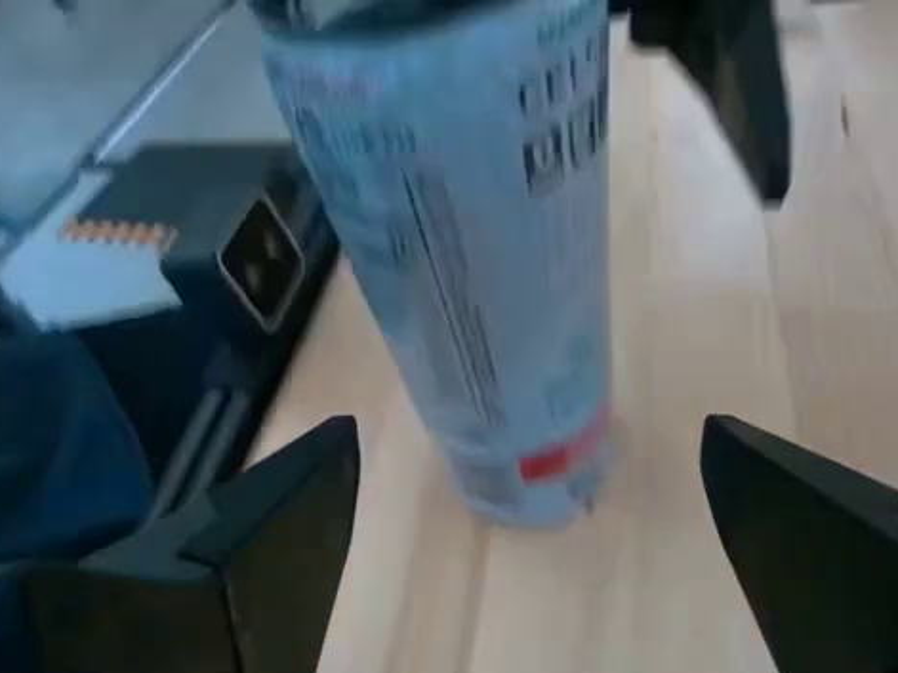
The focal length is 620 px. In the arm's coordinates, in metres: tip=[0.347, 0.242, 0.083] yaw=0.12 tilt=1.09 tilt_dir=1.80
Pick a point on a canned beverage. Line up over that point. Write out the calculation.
Canned beverage: at (443, 96)
Where the gripper would land: (571, 607)
Error right in the picture ≈ -0.003 m
Error up in the picture ≈ 0.022 m
Picture right, in the arm's axes = (cos(yaw), sin(yaw)) = (cos(0.12), sin(0.12)) = (0.993, 0.120)
Picture up, in the arm's axes = (-sin(yaw), cos(yaw)) = (-0.120, 0.993)
Move = error right · picture right + error up · picture up = -0.003 · (0.993, 0.120) + 0.022 · (-0.120, 0.993) = (-0.006, 0.021) m
Target = tip + move = (0.347, 0.242) + (-0.006, 0.021) = (0.341, 0.263) m
Length of the move = √((-0.006)² + 0.021²) = 0.022 m
Already lined up (within 0.02 m)? 0.022 ≥ 0.02, so no
